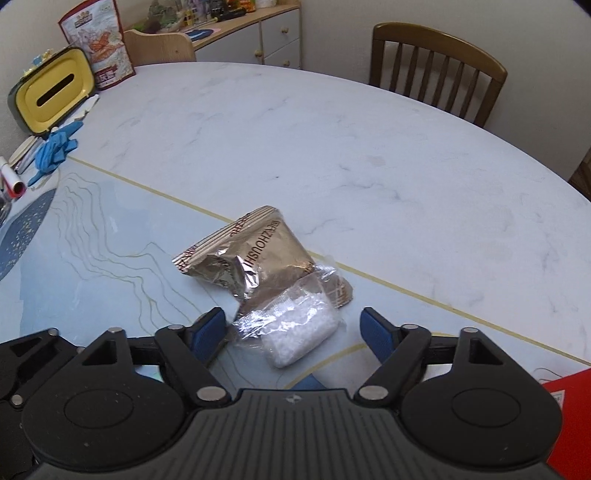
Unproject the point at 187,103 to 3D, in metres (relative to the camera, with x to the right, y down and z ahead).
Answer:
(-0.158, -0.213, 0.352)

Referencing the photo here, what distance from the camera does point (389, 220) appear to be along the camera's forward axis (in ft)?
0.756

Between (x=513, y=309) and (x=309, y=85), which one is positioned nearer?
(x=513, y=309)

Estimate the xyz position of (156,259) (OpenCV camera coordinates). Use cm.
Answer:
(-11.7, 1.1, 21.6)

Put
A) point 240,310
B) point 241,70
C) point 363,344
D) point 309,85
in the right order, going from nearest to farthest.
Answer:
1. point 240,310
2. point 363,344
3. point 309,85
4. point 241,70

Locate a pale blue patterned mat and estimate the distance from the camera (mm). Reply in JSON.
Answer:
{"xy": [92, 240], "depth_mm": 229}

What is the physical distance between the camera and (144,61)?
494 mm

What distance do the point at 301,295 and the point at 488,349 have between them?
0.109m

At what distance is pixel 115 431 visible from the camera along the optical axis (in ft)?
0.122

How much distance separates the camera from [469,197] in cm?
24.5

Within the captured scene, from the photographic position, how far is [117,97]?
0.408 m

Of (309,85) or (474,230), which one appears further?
(309,85)

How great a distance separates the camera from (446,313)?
0.185m

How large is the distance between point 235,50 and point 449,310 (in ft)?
2.414

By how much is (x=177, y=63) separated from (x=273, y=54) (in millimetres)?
410

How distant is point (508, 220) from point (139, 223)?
37.7 cm

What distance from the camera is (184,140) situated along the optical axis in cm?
30.1

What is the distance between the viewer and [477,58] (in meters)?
0.551
